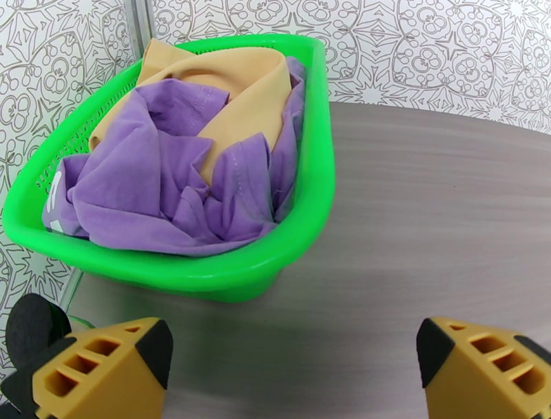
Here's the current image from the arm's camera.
Sighting down the gripper, is the green basket seen at x=206, y=276 within 5 cm of that line?
(A) Yes
(B) No
(A) Yes

Estimate how far from the lens the green basket seen at x=206, y=276 is.
(A) 11.1 cm
(B) 39.1 cm
(C) 20.9 cm
(A) 11.1 cm

